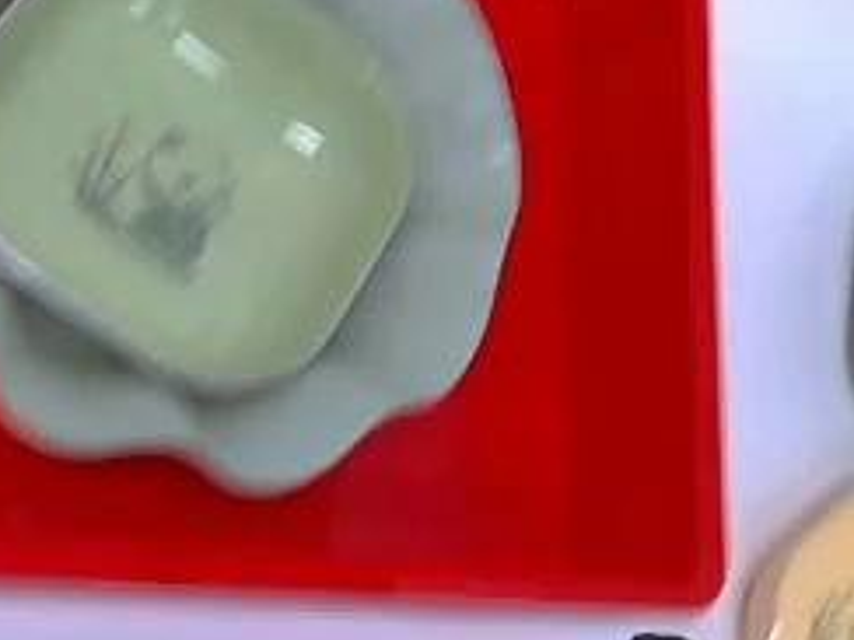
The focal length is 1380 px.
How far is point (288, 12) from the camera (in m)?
0.470
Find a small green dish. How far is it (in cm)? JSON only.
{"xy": [180, 159], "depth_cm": 46.6}
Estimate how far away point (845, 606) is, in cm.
61.5
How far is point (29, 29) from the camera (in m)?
0.427
